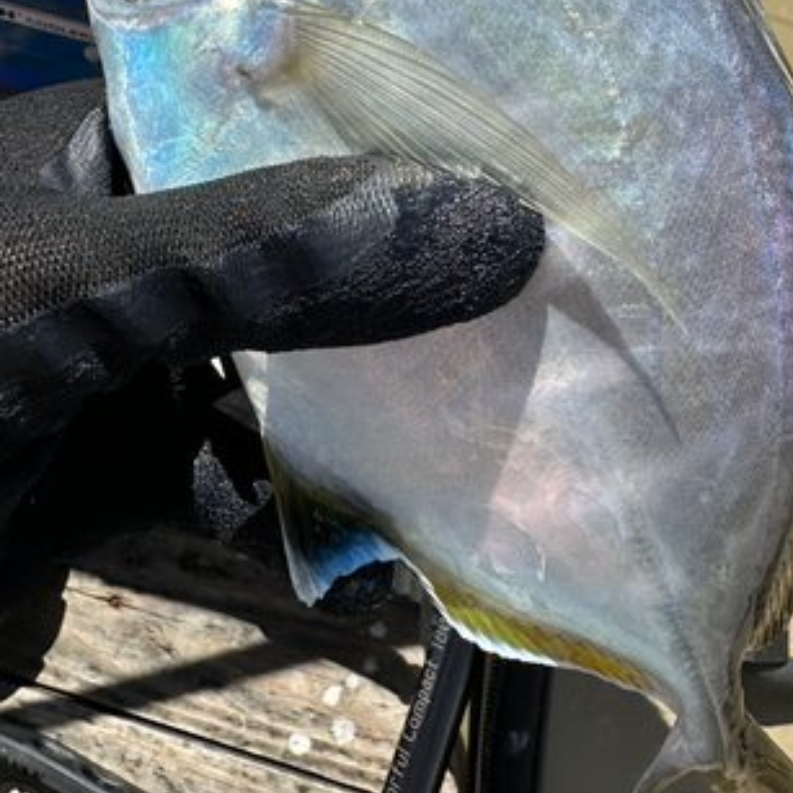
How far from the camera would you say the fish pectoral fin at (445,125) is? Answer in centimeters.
26.7 cm.
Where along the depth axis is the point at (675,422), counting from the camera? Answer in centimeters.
27.4 cm.
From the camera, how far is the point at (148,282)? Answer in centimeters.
25.9 cm.
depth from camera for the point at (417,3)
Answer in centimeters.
27.0 cm.
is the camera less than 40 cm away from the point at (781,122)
Yes.
